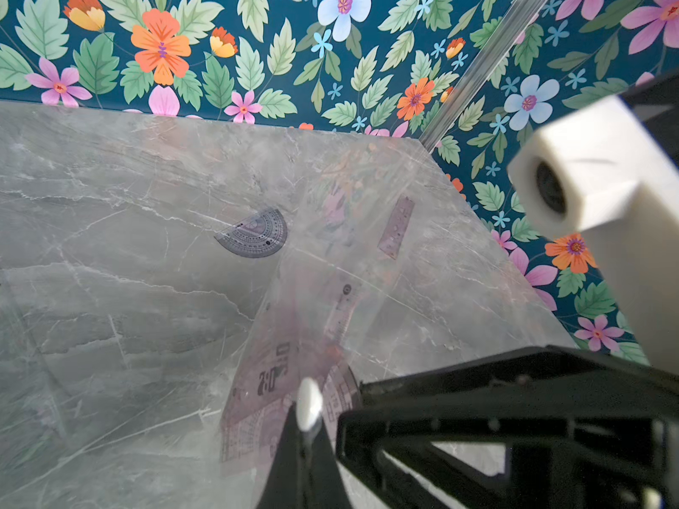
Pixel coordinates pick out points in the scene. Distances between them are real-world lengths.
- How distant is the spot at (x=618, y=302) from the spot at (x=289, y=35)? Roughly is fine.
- 48 centimetres
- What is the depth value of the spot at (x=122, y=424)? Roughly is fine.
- 20 centimetres
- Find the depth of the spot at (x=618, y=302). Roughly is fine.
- 11 centimetres
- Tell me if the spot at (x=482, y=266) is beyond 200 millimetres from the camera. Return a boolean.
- True
